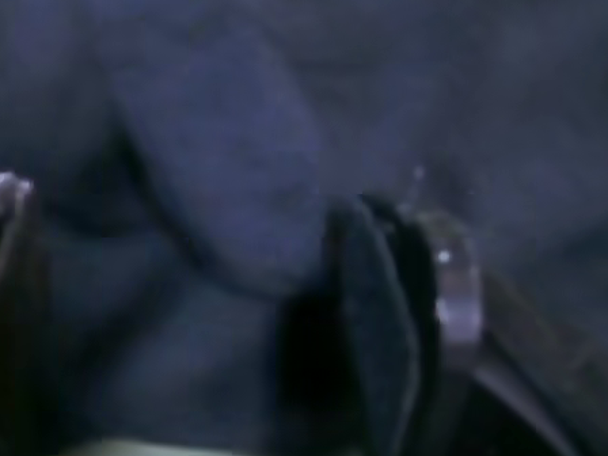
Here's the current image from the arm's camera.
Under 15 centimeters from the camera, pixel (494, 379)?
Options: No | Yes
Yes
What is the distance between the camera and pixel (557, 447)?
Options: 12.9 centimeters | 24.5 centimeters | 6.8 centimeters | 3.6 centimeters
6.8 centimeters
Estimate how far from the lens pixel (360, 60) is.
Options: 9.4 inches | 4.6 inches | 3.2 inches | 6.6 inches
6.6 inches
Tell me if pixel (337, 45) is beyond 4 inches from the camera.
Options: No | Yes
Yes
